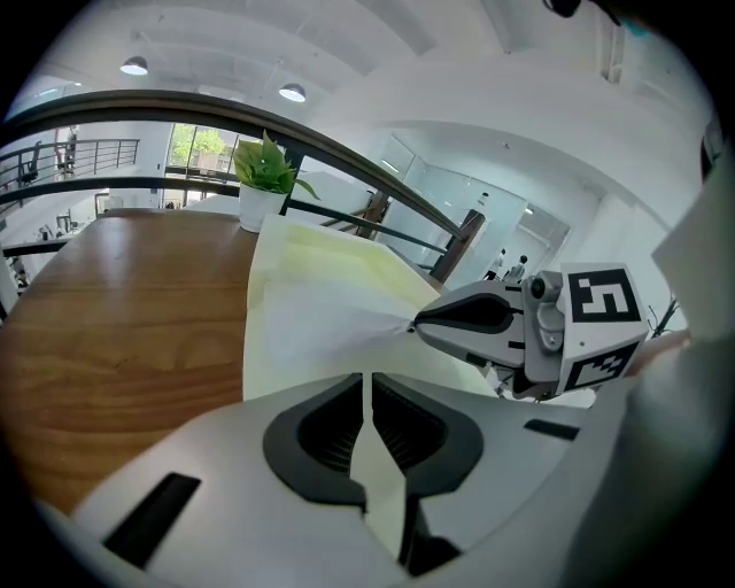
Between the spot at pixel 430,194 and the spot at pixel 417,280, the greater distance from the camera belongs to the spot at pixel 430,194.
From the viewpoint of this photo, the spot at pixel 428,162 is 328 centimetres away.
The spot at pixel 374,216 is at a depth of 244 centimetres.
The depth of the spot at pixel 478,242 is 292 centimetres.
